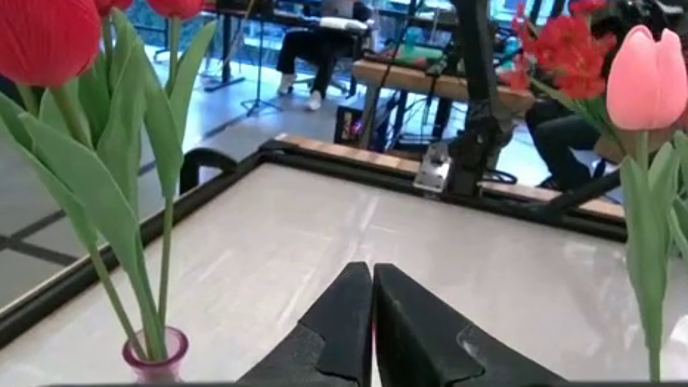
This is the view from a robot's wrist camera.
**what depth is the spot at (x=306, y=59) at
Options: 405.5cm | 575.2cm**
405.5cm

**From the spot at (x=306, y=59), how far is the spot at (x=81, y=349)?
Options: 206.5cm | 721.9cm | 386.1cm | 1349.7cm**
386.1cm

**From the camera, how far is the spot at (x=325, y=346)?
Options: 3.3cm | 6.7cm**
6.7cm

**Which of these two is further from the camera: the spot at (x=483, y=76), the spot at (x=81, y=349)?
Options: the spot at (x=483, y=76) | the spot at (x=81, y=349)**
the spot at (x=483, y=76)

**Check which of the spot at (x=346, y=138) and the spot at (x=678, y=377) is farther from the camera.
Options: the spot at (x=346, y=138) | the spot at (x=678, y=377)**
the spot at (x=346, y=138)

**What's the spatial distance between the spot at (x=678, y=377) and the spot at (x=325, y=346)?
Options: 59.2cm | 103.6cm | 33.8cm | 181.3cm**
59.2cm

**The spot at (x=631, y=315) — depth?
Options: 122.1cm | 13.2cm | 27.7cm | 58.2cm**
58.2cm

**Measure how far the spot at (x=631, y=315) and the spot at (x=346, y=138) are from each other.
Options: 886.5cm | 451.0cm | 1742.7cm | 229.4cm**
229.4cm

